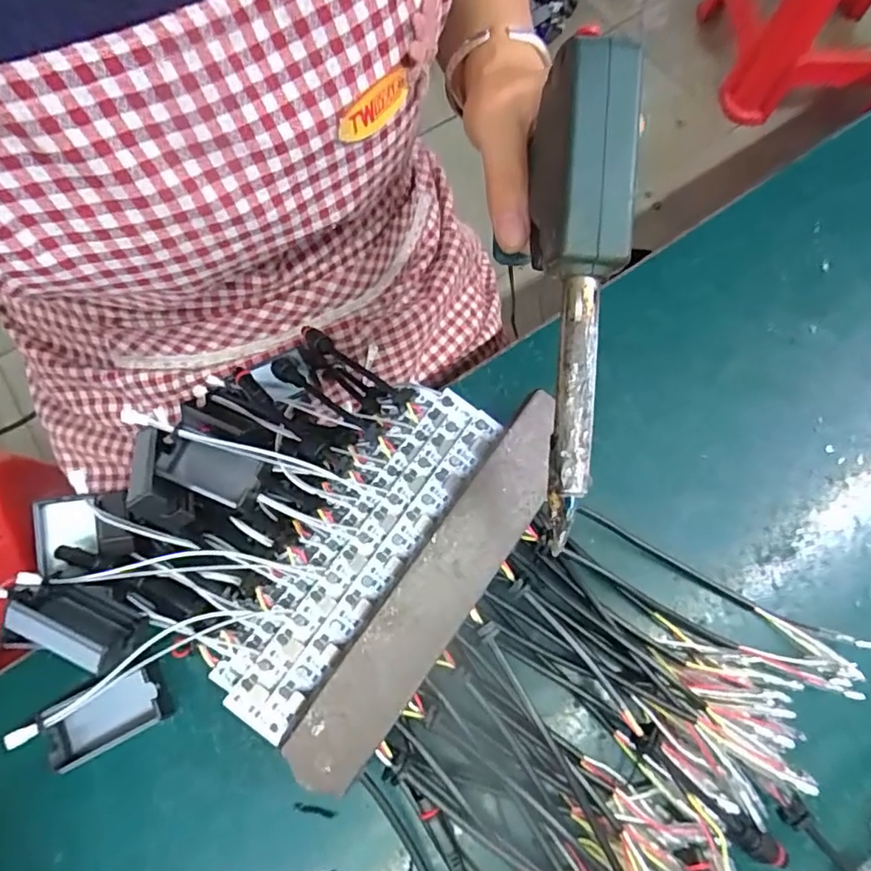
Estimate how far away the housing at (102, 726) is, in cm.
27.1
